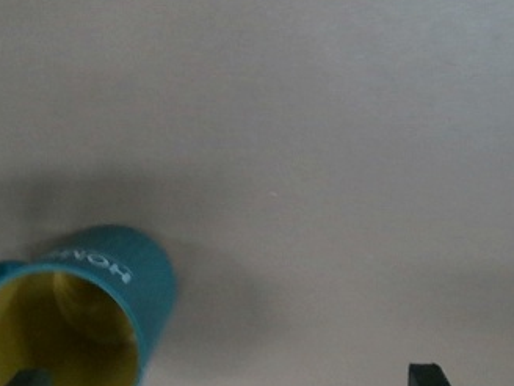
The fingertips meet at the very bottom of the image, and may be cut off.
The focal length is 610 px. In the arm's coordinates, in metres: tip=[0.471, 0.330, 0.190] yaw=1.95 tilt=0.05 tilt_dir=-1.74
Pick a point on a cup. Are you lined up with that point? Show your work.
Cup: pixel (80, 313)
Where the gripper would land: (260, 230)
Offset right in the picture ≈ -0.102 m
Offset up in the picture ≈ -0.045 m
Picture right, in the arm's axes = (cos(yaw), sin(yaw)) = (cos(1.95), sin(1.95)) = (-0.370, 0.929)
Picture up, in the arm's axes = (-sin(yaw), cos(yaw)) = (-0.929, -0.370)
Move = offset right * picture right + offset up * picture up = -0.102 * (-0.370, 0.929) + (-0.045) * (-0.929, -0.370) = (0.080, -0.078) m
New position = tip + move = (0.471, 0.330) + (0.080, -0.078) = (0.551, 0.252) m
Distance to move = sqrt(0.080^2 + (-0.078)^2) = 0.112 m
Lined up (within 0.02 m)? 0.112 >= 0.02, so no
